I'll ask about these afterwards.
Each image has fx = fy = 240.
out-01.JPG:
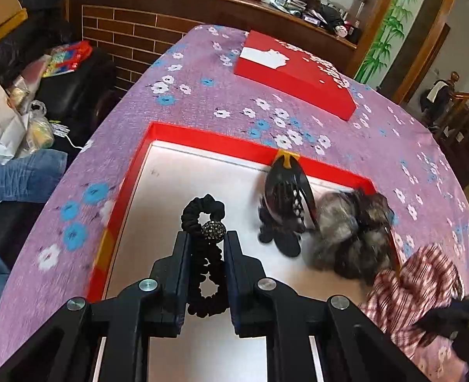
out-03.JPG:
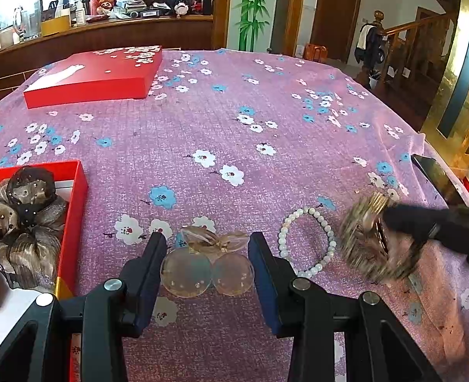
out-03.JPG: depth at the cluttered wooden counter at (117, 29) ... 54.1 cm.
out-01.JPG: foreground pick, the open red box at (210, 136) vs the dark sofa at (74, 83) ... The open red box.
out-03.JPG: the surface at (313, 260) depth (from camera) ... 17.8 cm.
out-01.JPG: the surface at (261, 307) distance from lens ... 7.6 cm.
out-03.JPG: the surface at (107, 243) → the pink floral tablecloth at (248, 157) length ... 16.5 cm.
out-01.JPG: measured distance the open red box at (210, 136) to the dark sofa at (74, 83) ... 70.7 cm.
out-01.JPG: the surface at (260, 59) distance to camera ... 37.2 cm.
